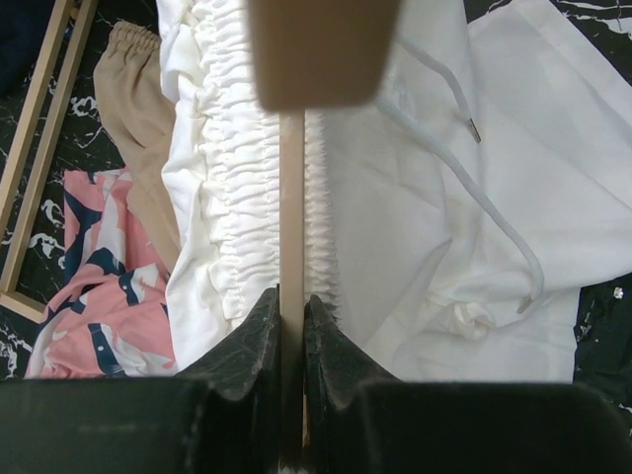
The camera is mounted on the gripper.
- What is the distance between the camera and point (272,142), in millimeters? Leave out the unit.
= 138
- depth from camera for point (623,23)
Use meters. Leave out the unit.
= 0.340
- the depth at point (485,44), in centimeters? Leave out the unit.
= 36.1
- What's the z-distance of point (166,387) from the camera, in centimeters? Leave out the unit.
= 3.2
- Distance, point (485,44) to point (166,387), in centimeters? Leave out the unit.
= 40.2
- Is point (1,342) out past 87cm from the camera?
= No.
